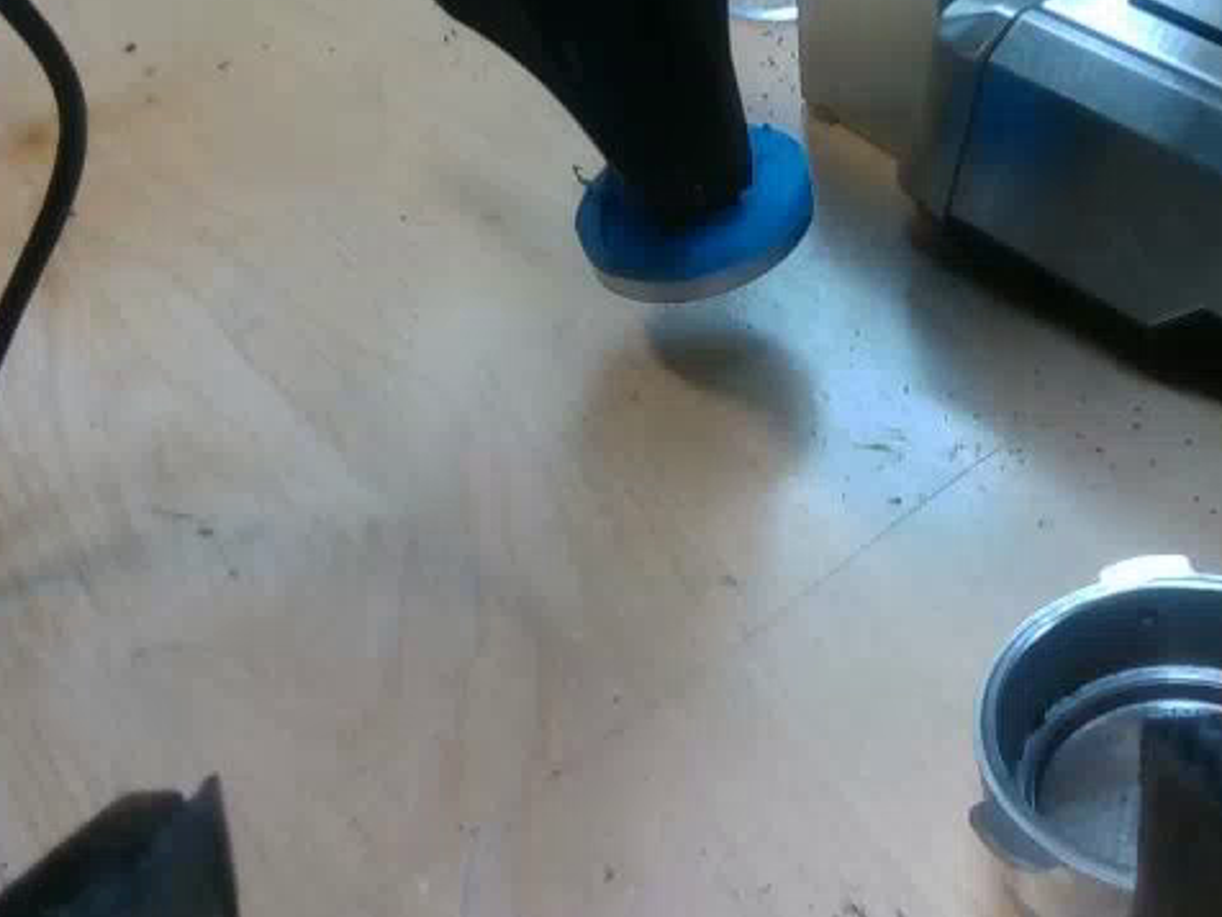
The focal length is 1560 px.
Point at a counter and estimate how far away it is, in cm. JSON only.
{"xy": [365, 520], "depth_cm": 33.0}
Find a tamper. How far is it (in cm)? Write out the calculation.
Location: (740, 222)
Endpoints: (585, 254), (812, 187)
Apparent span = √((812 - 585)² + (254 - 187)²) = 237 px
True span ≈ 4.9 cm
Distance = focal length × true span / apparent span = 1560 × 4.9 / 237 = 32.3 cm
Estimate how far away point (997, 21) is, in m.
0.33
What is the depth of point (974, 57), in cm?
33.0
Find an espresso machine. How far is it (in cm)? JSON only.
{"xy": [1187, 109], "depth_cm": 30.2}
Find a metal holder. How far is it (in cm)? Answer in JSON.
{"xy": [1010, 738], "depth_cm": 24.0}
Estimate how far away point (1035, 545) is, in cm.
30.3
